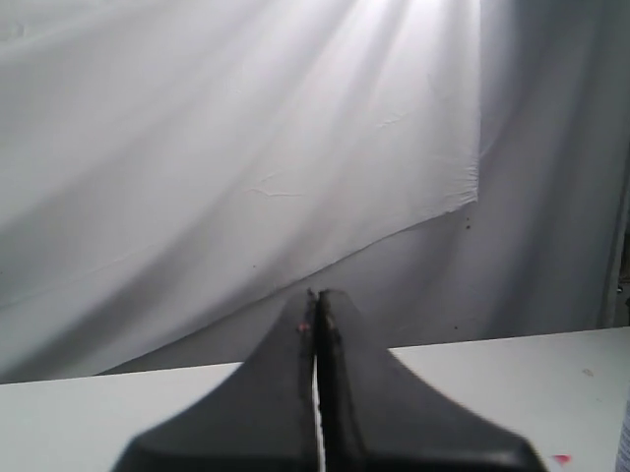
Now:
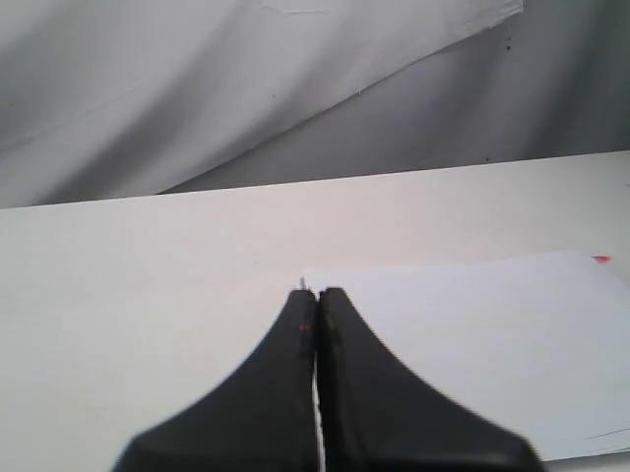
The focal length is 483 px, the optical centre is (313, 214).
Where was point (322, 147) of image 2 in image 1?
hidden
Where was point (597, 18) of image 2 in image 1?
[542, 205]
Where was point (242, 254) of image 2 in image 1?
hidden
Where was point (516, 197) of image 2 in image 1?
[481, 382]
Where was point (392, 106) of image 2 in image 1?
[364, 276]
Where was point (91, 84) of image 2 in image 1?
[82, 255]
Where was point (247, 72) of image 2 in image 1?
[231, 245]
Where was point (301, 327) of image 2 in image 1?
on the gripper
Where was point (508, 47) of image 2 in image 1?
[467, 227]
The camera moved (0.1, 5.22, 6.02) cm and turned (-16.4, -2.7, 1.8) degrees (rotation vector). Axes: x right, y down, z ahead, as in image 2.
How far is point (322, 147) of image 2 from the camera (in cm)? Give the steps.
In image 1: hidden, so can't triangulate
Estimated depth ≈ 104.5 cm
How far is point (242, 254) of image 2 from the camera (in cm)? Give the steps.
In image 1: hidden, so can't triangulate
Estimated depth ≈ 55.2 cm
